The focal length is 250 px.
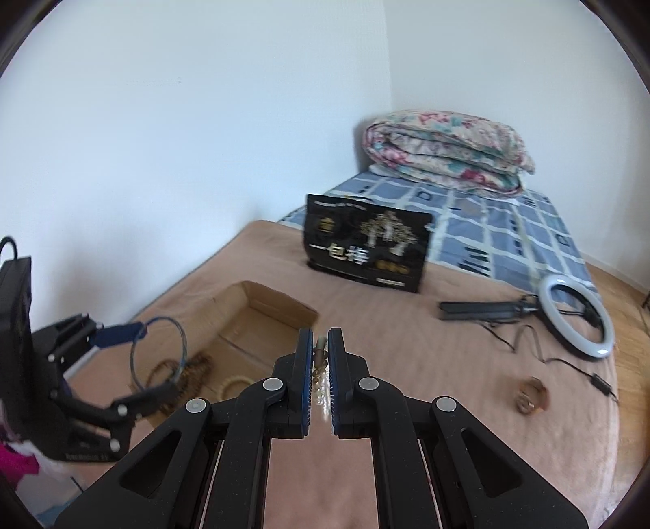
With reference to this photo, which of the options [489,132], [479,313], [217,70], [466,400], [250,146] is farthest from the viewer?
[489,132]

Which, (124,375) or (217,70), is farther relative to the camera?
(217,70)

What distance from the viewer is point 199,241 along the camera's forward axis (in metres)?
0.544

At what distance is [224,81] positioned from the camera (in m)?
0.428

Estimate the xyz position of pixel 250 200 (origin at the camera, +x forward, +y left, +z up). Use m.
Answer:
(0.640, 0.188, 0.189)

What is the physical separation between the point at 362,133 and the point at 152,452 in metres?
1.231

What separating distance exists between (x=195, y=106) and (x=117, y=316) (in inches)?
18.84

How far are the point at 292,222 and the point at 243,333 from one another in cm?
41.8

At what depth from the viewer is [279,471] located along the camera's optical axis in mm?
217

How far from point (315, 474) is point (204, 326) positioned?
0.271m

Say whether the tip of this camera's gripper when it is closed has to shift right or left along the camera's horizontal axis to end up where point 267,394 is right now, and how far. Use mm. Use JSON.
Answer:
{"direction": "left", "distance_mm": 17}

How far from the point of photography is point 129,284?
16.24 inches

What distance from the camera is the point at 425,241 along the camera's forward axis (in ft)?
1.264

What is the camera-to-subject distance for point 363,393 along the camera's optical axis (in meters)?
0.071

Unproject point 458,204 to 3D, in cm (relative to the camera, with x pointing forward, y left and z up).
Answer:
(77.2, -49.0, 23.4)

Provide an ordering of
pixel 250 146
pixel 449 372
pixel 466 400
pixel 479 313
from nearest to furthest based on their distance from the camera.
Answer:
pixel 466 400 < pixel 449 372 < pixel 479 313 < pixel 250 146

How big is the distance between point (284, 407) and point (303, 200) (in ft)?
2.689

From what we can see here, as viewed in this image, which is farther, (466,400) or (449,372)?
(449,372)

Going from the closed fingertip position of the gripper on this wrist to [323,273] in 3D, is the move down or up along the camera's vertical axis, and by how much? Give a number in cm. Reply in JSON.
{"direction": "up", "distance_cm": 3.1}

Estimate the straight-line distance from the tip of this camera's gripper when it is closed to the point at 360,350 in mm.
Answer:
244

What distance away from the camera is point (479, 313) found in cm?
36.2

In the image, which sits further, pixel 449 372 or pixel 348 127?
pixel 348 127

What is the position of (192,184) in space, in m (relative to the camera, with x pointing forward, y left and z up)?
(0.479, 0.281, 0.191)

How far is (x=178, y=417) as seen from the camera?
0.180 feet

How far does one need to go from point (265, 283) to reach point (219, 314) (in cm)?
12.6

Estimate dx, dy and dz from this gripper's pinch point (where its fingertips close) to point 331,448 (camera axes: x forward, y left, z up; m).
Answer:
(0.111, -0.012, -0.170)

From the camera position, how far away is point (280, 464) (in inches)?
8.81
